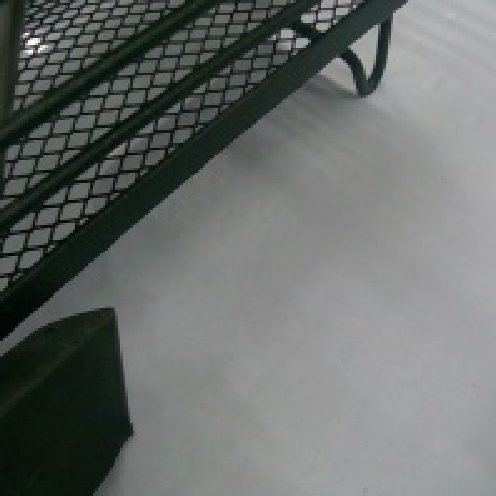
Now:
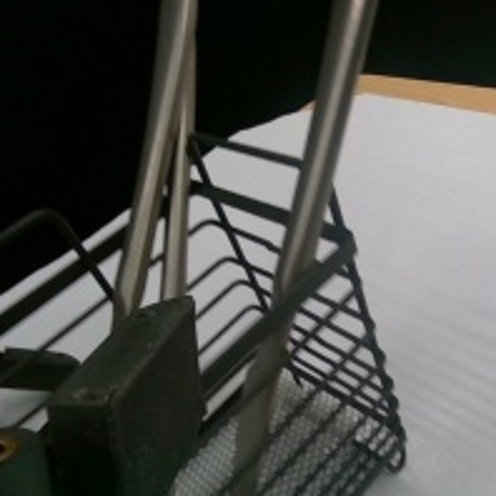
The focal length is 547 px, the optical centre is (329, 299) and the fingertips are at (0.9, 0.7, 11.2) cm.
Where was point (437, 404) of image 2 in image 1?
[434, 11]
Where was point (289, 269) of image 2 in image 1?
out of view
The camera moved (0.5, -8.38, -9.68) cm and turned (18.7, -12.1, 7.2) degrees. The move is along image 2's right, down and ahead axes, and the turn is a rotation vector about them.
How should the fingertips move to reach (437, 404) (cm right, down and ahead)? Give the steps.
Match in image 1: (434, 11)
Lens distortion: small
Without the rotation = (434, 11) rotated by (-18.7, 12.1, -7.2) degrees = (517, 186)
Disparity in y = 186 − 404 = -218 px
Pixels from centre = 186 − 299 = -113 px
Depth = (focal length × move down − pixels from centre × move ahead) ÷ disparity = (547 × (-8.38) − (-113) × (-9.68)) ÷ (-218) = (-4583.86 − 1093.84) ÷ (-218) = -5677.7 ÷ (-218) = 26.0 cm
Right of the camera = (x − centre x) × depth ÷ focal length = (437 − 329) × 26.0 ÷ 547 = 5.1 cm
Down from the camera = (y − centre y) × depth ÷ focal length = (404 − 299) × 26.0 ÷ 547 = 5.0 cm
From the fingertips = (right, down, depth) − fingertips = (5.1, 5.0, 26.0) − (0.9, 0.7, 11.2) = (4.2, 4.3, 14.8) cm
Between the fingers? no
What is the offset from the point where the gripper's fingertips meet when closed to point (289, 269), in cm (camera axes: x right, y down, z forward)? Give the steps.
Match in image 1: out of view, so can't triangulate
Depth ≈ 14.8 cm
Right of the camera = (x − centre x) × depth ÷ focal length = (289 − 329) × 14.8 ÷ 547 = -1.1 cm
Down from the camera = (y − centre y) × depth ÷ focal length = (269 − 299) × 14.8 ÷ 547 = -0.8 cm
From the fingertips = (right, down, depth) − fingertips = (-1.1, -0.8, 14.8) − (0.9, 0.7, 11.2) = (-2.0, -1.5, 3.6) cm
Between the fingers? no
